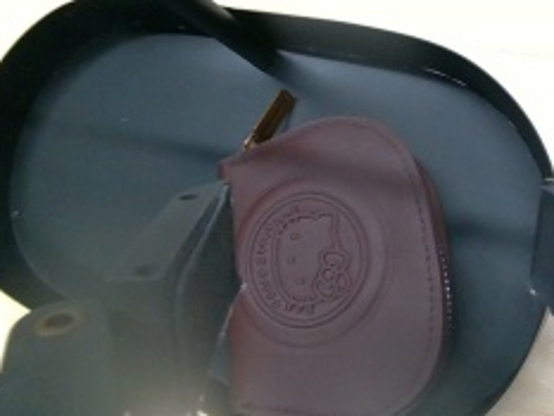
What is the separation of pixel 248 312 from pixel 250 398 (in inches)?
1.15

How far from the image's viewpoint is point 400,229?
168 mm

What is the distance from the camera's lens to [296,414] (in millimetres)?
175

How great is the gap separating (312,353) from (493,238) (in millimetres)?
75

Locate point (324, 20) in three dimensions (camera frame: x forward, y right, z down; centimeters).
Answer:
(19.5, 1.9, -7.2)

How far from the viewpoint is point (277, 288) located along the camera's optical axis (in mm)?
186

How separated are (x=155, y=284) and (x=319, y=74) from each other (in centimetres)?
16.9

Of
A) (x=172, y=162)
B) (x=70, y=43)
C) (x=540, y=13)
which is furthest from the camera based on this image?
(x=70, y=43)

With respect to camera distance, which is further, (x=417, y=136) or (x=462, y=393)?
(x=417, y=136)

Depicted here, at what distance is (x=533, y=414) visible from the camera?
6.46 inches

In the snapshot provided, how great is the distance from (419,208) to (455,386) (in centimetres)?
6.4

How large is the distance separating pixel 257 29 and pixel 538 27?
11.5cm

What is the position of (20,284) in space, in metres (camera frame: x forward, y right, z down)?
(0.271, -0.125, 0.037)

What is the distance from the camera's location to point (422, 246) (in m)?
0.16

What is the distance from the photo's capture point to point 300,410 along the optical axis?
6.88 inches

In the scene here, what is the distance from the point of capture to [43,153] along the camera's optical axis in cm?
30.4

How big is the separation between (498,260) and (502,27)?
92mm

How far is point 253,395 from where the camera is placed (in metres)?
0.18

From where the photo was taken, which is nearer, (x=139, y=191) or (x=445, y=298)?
(x=445, y=298)

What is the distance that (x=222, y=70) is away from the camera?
0.825 ft

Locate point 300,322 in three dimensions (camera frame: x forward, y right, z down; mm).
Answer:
(179, 9, 39)

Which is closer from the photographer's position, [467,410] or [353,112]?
[467,410]

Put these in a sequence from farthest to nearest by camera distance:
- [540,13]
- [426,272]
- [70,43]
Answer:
1. [70,43]
2. [540,13]
3. [426,272]
